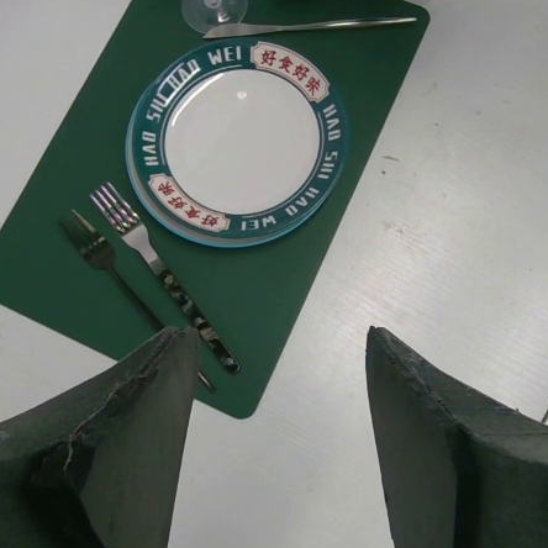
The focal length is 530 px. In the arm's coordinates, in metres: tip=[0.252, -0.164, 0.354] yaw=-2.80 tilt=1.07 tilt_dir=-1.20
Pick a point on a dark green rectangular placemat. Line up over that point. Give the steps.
Dark green rectangular placemat: at (248, 283)
Going straight down, the gripper lands at: (292, 395)
Offset right in the picture ≈ -0.040 m
Offset up in the picture ≈ 0.102 m
Picture right, in the arm's axes = (cos(yaw), sin(yaw)) = (cos(-2.80), sin(-2.80)) = (-0.942, -0.335)
Picture up, in the arm's axes = (-sin(yaw), cos(yaw)) = (0.335, -0.942)
Move = offset right · picture right + offset up · picture up = -0.040 · (-0.942, -0.335) + 0.102 · (0.335, -0.942) = (0.072, -0.083) m
Target = tip + move = (0.252, -0.164) + (0.072, -0.083) = (0.324, -0.247) m
Distance to move = √(0.072² + (-0.083)²) = 0.110 m
Already lined up (within 0.02 m)? 0.110 ≥ 0.02, so no
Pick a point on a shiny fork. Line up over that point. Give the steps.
Shiny fork: at (107, 199)
Going straight down, the gripper lands at: (292, 395)
Offset right in the picture ≈ -0.178 m
Offset up in the picture ≈ 0.188 m
Picture right, in the arm's axes = (cos(yaw), sin(yaw)) = (cos(-2.80), sin(-2.80)) = (-0.942, -0.335)
Picture up, in the arm's axes = (-sin(yaw), cos(yaw)) = (0.335, -0.942)
Move = offset right · picture right + offset up · picture up = -0.178 · (-0.942, -0.335) + 0.188 · (0.335, -0.942) = (0.231, -0.117) m
Target = tip + move = (0.252, -0.164) + (0.231, -0.117) = (0.483, -0.281) m
Distance to move = √(0.231² + (-0.117)²) = 0.259 m
Already lined up (within 0.02 m)? 0.259 ≥ 0.02, so no
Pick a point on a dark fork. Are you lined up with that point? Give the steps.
Dark fork: at (96, 249)
Going straight down, the gripper lands at: (292, 395)
Offset right in the picture ≈ -0.187 m
Offset up in the picture ≈ 0.137 m
Picture right, in the arm's axes = (cos(yaw), sin(yaw)) = (cos(-2.80), sin(-2.80)) = (-0.942, -0.335)
Picture up, in the arm's axes = (-sin(yaw), cos(yaw)) = (0.335, -0.942)
Move = offset right · picture right + offset up · picture up = -0.187 · (-0.942, -0.335) + 0.137 · (0.335, -0.942) = (0.222, -0.066) m
Target = tip + move = (0.252, -0.164) + (0.222, -0.066) = (0.474, -0.230) m
Distance to move = √(0.222² + (-0.066)²) = 0.232 m
Lined up (within 0.02 m)? 0.232 ≥ 0.02, so no
